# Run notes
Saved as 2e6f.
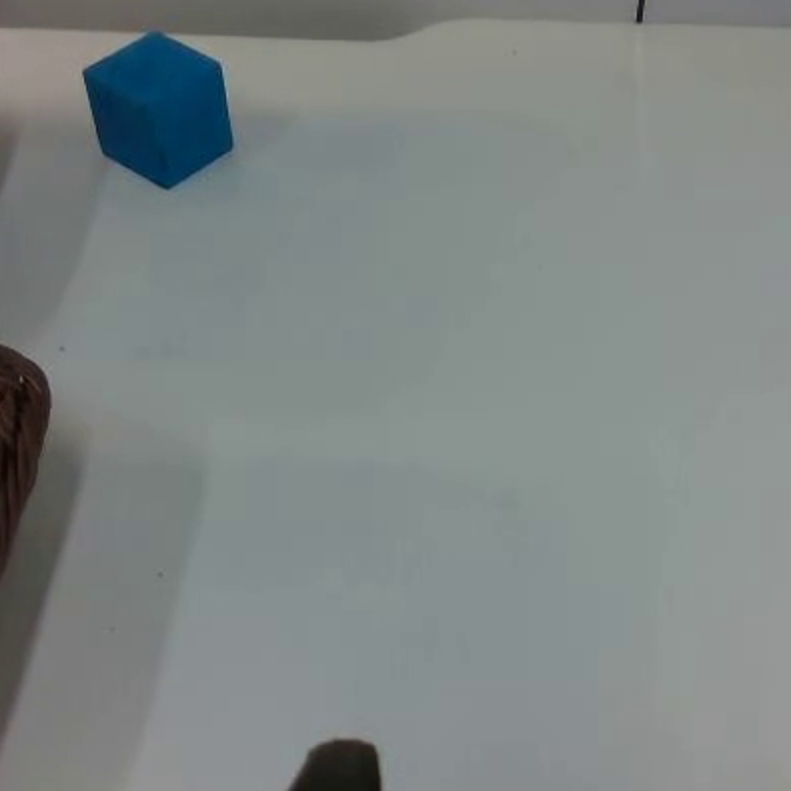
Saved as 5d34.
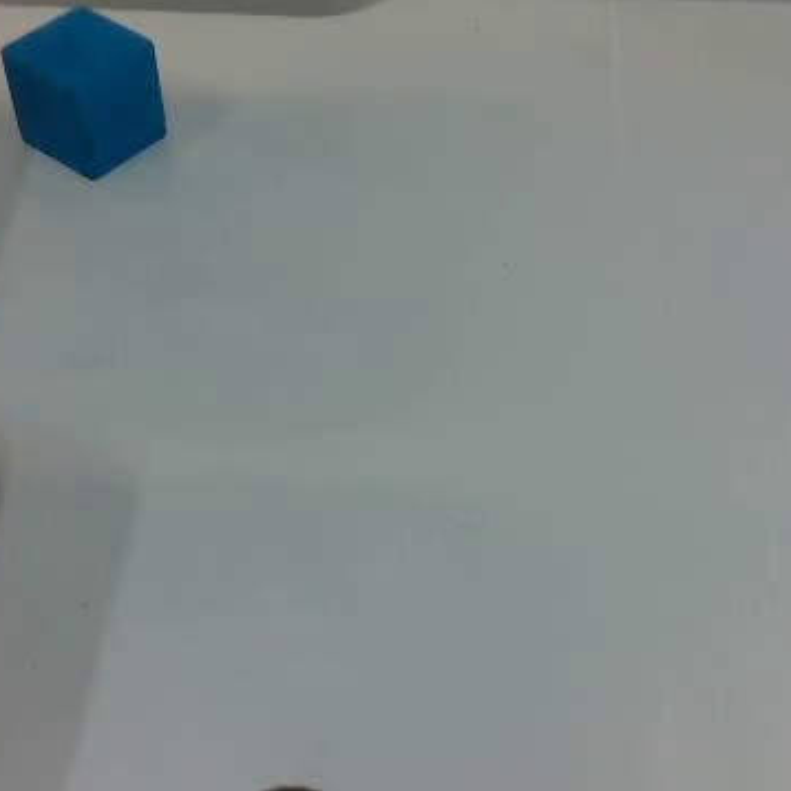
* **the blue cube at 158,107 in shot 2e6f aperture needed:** 7.4 cm
